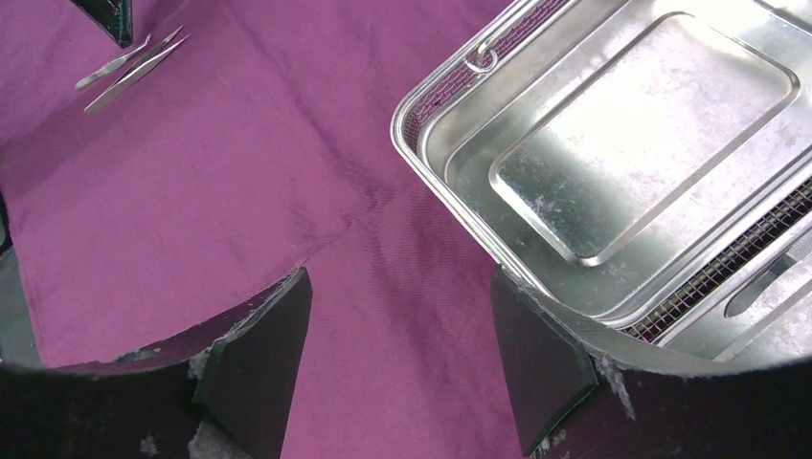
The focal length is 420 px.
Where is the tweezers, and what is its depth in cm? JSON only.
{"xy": [156, 54], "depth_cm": 41.2}
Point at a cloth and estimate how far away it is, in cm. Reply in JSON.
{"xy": [232, 179], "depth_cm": 34.4}
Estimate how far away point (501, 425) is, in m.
0.242
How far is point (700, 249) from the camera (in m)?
0.228
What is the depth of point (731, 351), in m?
0.219
